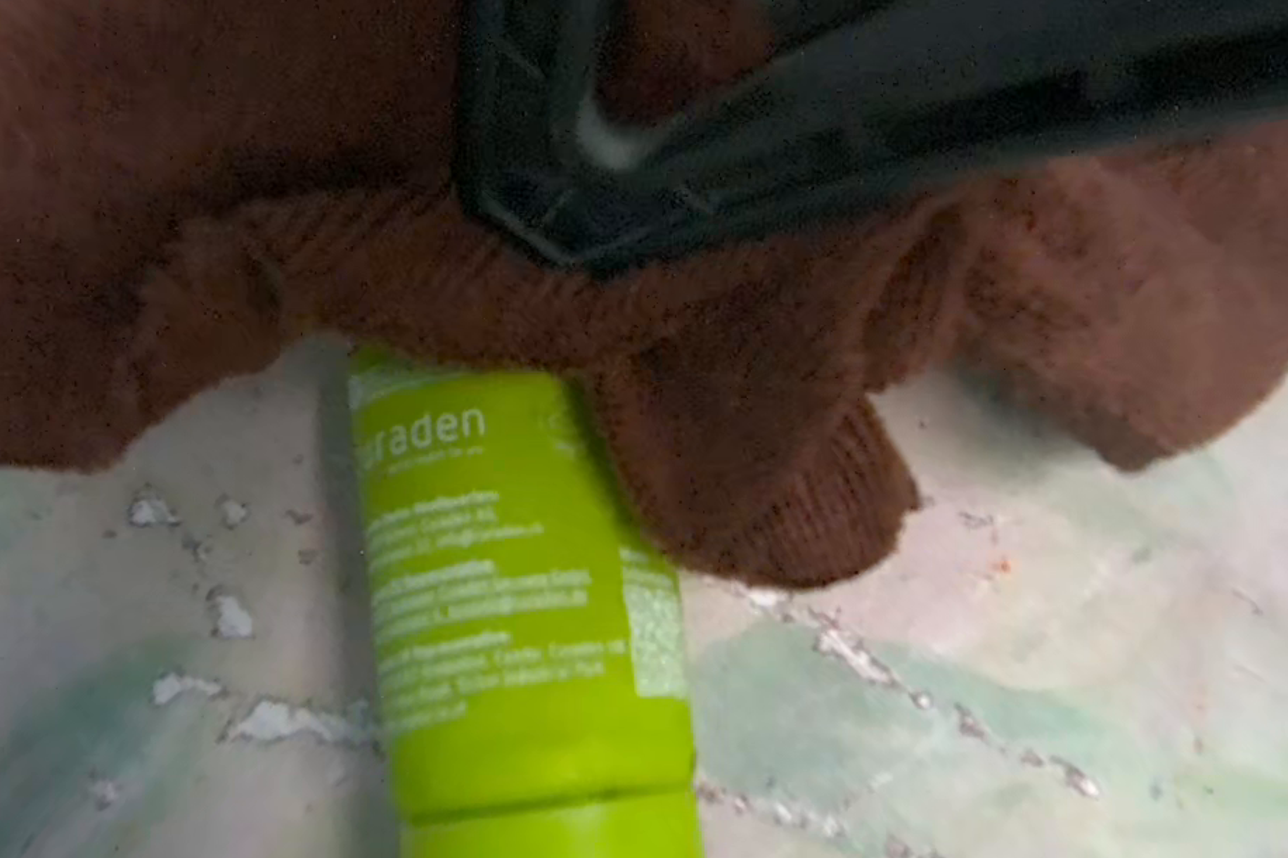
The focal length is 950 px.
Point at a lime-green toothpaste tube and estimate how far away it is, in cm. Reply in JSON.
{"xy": [525, 601], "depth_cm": 8.6}
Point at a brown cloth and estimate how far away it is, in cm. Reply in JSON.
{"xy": [131, 156], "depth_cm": 6.8}
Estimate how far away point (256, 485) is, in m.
0.111
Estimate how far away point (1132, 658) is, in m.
0.107
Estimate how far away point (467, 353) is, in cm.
8.5
